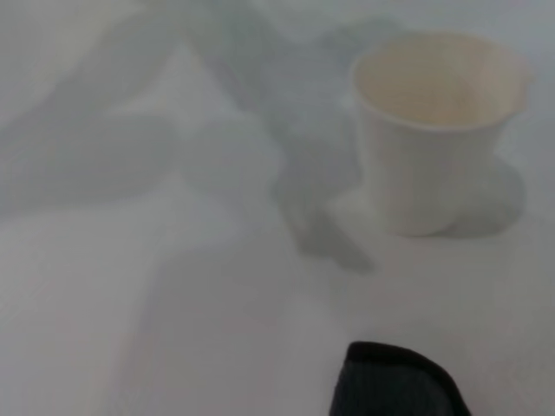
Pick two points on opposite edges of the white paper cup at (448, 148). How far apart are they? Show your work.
Physical size ~ 9.9 cm
Edge pixels: (436, 33), (456, 219)
Size in the image = sqrt((456 - 436)**2 + (219 - 33)**2) = 187 px
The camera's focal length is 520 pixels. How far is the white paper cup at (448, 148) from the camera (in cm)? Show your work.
Depth = focal length * physical size / size in the image = 520 * 9.9 / 187 = 27.5 cm
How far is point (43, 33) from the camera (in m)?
0.425
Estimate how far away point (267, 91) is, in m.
0.368
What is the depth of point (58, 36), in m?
0.421
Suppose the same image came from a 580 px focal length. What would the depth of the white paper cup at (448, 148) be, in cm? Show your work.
Depth = focal length * physical size / size in the image = 580 * 9.9 / 187 = 30.7 cm
